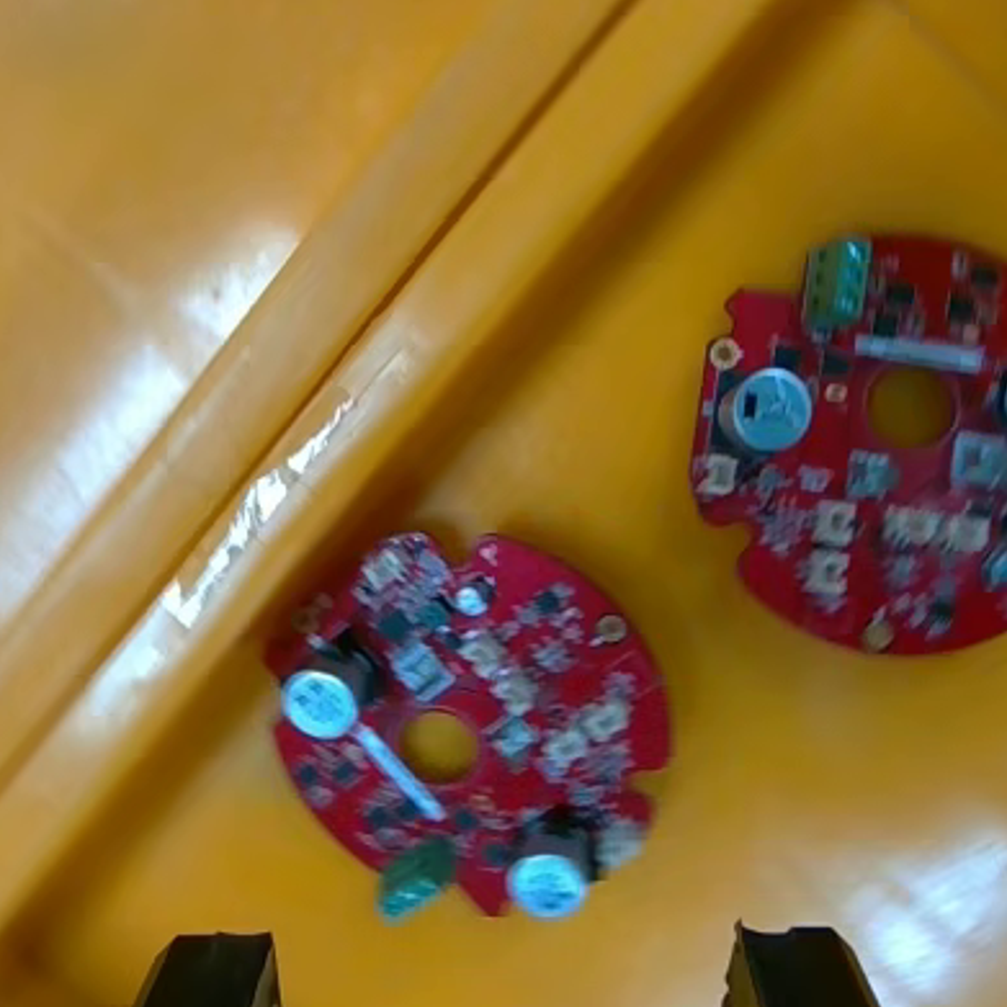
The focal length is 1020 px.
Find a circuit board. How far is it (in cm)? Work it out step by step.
Pixel: (784, 426)
Edge pixels: (894, 652), (912, 238)
Span in the image = √((912 - 894)² + (652 - 238)²) = 414 px
Actual span ≈ 9.0 cm
Depth = focal length · actual span / span in the image = 1020 · 9.0 / 414 = 22.2 cm
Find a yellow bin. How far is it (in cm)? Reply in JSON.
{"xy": [536, 42], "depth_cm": 15.4}
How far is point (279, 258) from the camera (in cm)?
22.1
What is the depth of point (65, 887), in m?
0.248
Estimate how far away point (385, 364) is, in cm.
16.3
